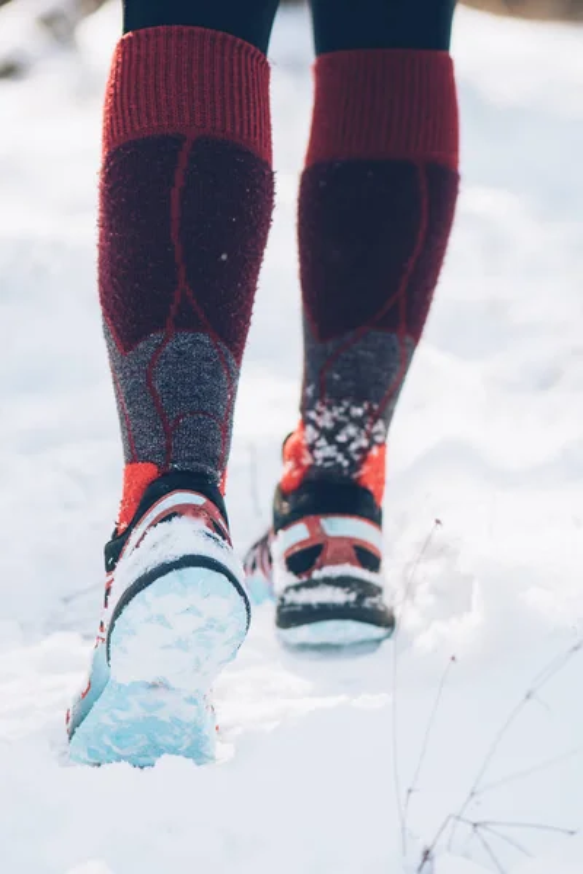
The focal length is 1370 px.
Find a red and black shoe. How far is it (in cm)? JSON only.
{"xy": [324, 564], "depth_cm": 112.1}
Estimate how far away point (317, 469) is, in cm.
115.4
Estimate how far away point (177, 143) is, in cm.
90.5
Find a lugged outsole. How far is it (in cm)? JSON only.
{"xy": [165, 672], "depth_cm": 85.0}
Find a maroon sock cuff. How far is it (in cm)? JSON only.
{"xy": [188, 88], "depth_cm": 91.2}
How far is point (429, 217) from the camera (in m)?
1.067
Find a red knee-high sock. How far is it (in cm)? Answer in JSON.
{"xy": [182, 241], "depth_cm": 90.3}
